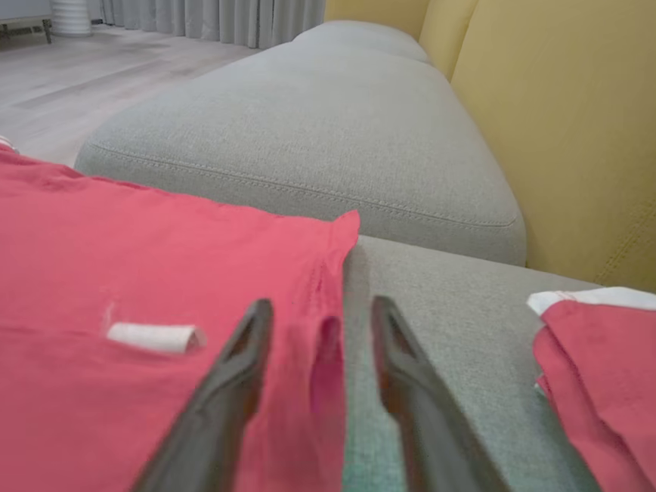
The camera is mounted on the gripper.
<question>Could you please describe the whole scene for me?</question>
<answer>Red fabric items lie on a grey upholstered seat, with a yellow backrest along the right side and another grey cushion behind them. Two dark, blurry gripper fingers reach in from the bottom of the view. A pale floor and a grey curtain can be seen in the background.</answer>
<question>Determine whether the spot at pixel (x=615, y=380) is positioned farther from the camera than the spot at pixel (x=490, y=17).</question>
<answer>Nope</answer>
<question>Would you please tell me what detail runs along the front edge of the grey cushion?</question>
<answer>A line of stitching runs along its front edge.</answer>
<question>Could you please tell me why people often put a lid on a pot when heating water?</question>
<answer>A lid traps heat, so the water boils sooner.</answer>
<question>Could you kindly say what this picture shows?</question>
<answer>It shows a gripper over red cloth items on a grey and yellow sofa.</answer>
<question>Now find how far the spot at pixel (x=358, y=457) is from the small white label at (x=153, y=338). [m] Leave out the unit.</question>
<answer>0.086</answer>
<question>Distance from camera to the small white label at (x=153, y=338): does it exceed 0.3 m?</question>
<answer>Nope</answer>
<question>what depth is the spot at pixel (x=149, y=394) at
[m] Leave out the unit.</question>
<answer>0.118</answer>
